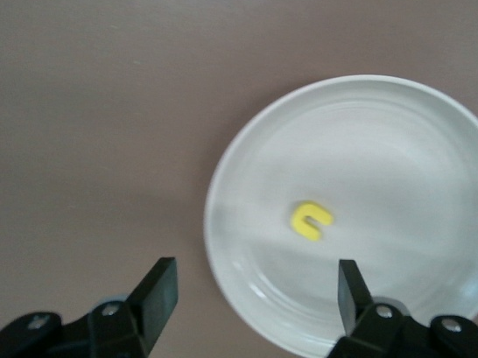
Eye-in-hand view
I want to know how far the beige plate at pixel (437, 157) is from the camera. Give it in inches.
=> Around 8.8 inches.
In the wrist camera image, does the gripper need to move up or down to point straight at the beige plate at pixel (437, 157)?
=> Up.
State the lateral offset of the beige plate at pixel (437, 157) with respect to the gripper tips. Give it in inches.
=> Right: 4.5 inches.
